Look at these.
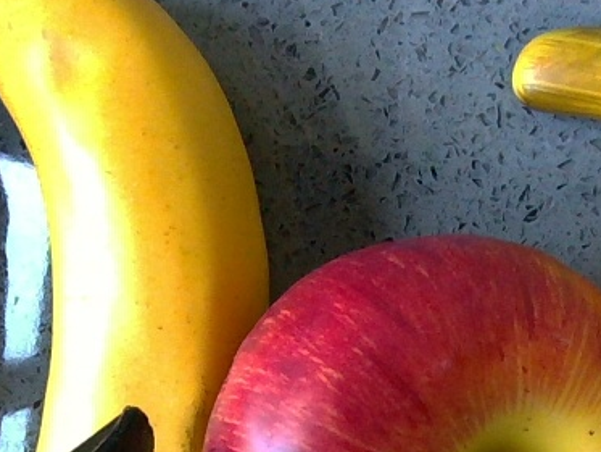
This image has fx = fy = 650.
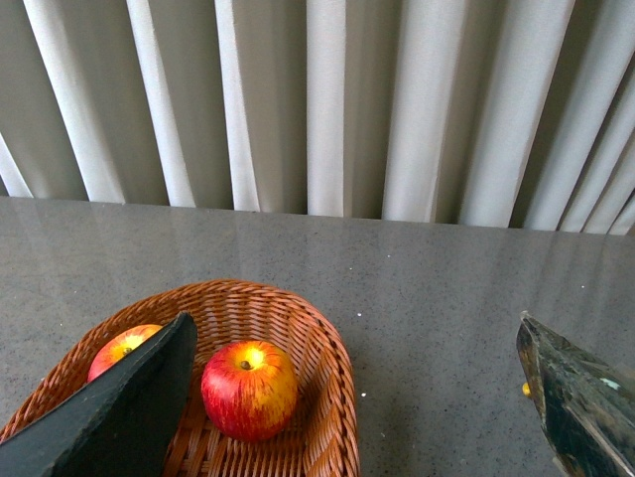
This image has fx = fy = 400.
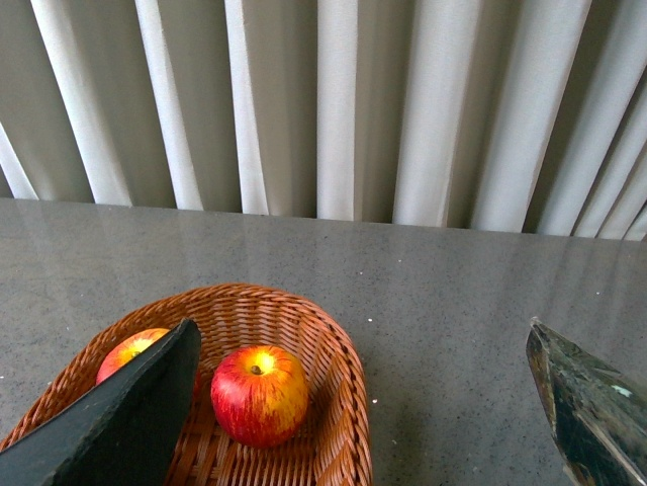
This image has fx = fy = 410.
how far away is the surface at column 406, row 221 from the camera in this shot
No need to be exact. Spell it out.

Sixty-nine centimetres.

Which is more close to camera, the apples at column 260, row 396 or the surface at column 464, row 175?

The apples at column 260, row 396.

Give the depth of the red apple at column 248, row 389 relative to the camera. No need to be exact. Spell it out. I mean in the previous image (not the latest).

Twenty-eight centimetres.

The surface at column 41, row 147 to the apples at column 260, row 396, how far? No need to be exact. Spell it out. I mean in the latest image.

Sixty-seven centimetres.

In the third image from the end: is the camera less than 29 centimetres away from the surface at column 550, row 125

Yep.

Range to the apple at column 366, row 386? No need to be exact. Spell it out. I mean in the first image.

Seven centimetres.

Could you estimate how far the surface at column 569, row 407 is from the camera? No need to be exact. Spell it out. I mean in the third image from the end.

Eight centimetres.

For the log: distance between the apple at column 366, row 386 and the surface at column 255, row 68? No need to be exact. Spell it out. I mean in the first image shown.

Ten centimetres.

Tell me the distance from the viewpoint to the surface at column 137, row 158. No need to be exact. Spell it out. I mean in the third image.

Seventy-one centimetres.

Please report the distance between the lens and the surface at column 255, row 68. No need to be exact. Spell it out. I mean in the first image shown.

Sixteen centimetres.

